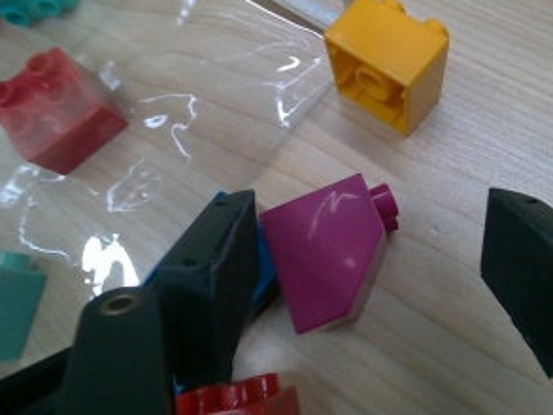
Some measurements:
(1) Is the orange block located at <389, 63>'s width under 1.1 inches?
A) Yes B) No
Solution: B
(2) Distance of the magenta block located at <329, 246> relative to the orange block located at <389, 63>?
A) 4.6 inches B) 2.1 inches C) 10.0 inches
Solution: B
